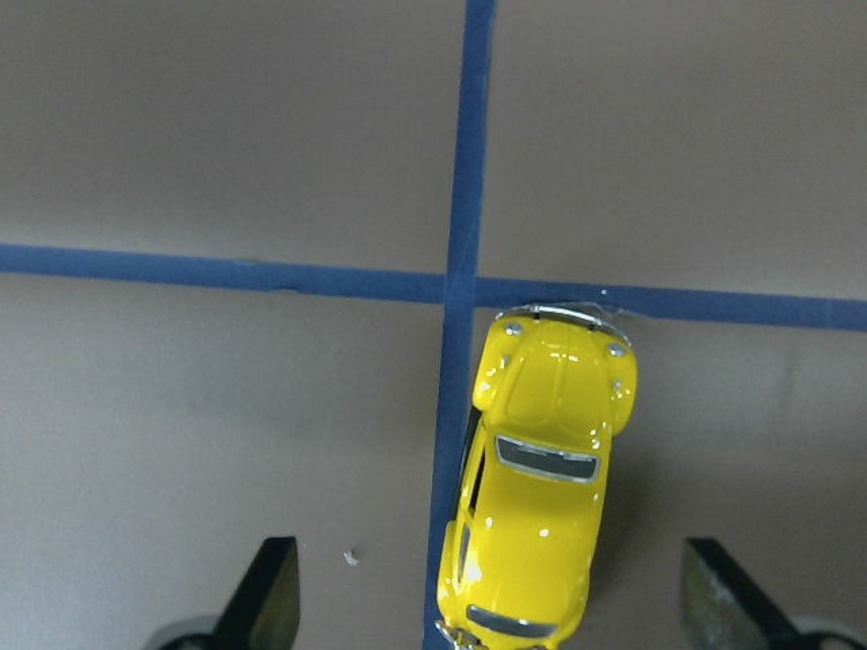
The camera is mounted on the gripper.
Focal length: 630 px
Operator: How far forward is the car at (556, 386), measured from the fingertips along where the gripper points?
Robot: approx. 2.3 cm
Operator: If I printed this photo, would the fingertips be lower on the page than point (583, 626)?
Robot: no
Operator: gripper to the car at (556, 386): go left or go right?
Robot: right
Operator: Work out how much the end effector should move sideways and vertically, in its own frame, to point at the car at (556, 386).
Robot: 2.1 cm to the right; 3.8 cm up
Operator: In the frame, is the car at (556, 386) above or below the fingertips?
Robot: above
